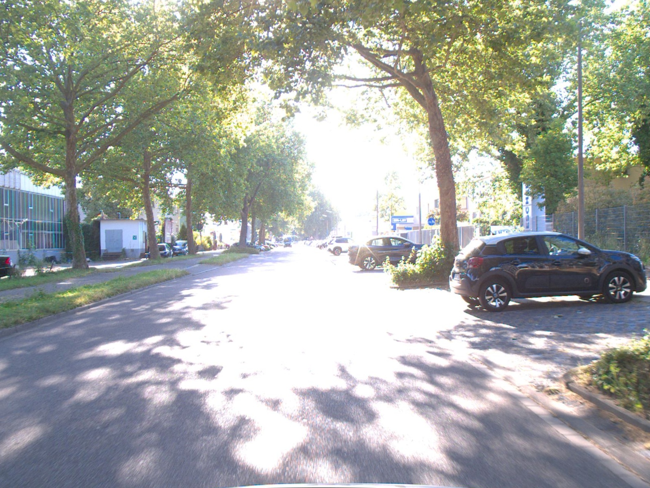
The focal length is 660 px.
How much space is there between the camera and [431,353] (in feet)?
28.4

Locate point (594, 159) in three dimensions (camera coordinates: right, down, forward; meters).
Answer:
(22.26, -6.65, 54.37)

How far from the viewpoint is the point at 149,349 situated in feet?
29.1

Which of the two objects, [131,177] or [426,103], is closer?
[426,103]

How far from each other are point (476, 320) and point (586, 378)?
5218 millimetres

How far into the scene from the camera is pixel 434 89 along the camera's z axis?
20353 millimetres

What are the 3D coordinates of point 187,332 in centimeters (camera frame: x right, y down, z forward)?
(-220, 134, 1046)

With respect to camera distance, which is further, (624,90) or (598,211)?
(624,90)

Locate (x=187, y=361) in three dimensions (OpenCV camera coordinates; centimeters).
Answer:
(-167, 135, 795)

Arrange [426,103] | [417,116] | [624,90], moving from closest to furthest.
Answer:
[426,103] → [417,116] → [624,90]

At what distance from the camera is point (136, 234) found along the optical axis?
67.3 meters

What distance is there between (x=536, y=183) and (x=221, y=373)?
3153cm

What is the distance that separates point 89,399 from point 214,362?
191 cm

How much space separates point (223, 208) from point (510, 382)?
58.1 metres

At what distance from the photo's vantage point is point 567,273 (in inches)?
523

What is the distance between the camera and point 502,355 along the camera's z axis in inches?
331

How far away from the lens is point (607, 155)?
46.8 meters

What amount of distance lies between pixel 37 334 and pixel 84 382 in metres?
4.85

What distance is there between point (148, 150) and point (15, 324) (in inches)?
1144

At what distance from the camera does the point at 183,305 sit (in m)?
15.2

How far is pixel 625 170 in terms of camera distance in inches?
2025

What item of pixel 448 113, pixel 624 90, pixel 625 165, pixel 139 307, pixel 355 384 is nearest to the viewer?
pixel 355 384

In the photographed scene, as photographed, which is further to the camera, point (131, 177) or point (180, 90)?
point (131, 177)
